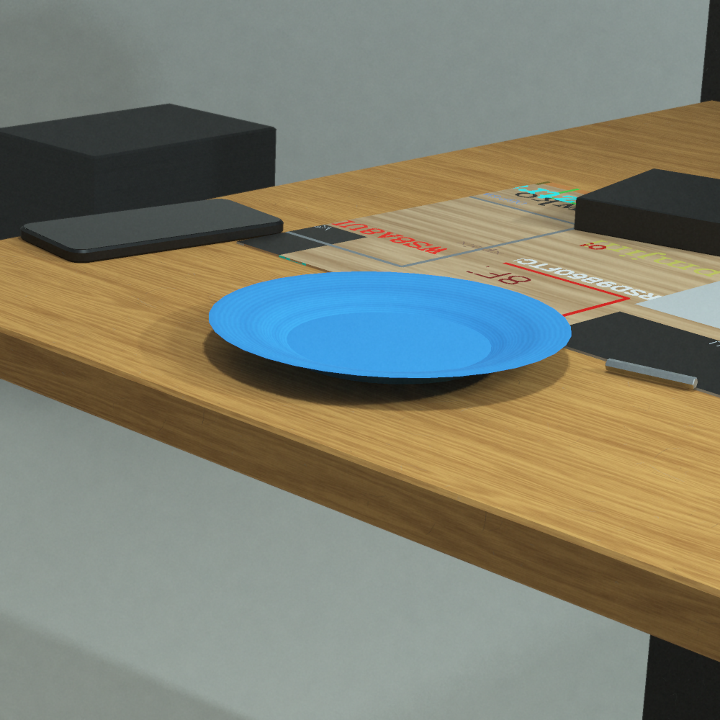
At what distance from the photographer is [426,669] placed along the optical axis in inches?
95.72

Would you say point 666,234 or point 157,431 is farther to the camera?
point 666,234

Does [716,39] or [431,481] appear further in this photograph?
[716,39]

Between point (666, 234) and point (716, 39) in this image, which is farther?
point (716, 39)

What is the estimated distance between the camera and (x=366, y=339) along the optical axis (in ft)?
3.21

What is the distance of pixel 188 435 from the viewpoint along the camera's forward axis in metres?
0.91

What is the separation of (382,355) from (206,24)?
3522 mm

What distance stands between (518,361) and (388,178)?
1.517 feet

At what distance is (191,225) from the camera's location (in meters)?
1.18

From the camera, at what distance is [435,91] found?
4.30m

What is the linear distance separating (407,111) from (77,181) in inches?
48.58

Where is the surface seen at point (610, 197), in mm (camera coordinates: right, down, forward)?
(160, -104, 1226)

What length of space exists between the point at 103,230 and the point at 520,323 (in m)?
0.30

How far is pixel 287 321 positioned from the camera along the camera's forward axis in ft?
3.26

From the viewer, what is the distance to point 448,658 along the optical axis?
2.46m

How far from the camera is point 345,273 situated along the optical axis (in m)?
1.05

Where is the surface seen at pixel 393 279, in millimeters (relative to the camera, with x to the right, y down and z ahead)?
(18, -44, 1051)

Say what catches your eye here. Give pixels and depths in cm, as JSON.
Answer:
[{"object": "plate", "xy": [389, 325], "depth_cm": 100.2}]
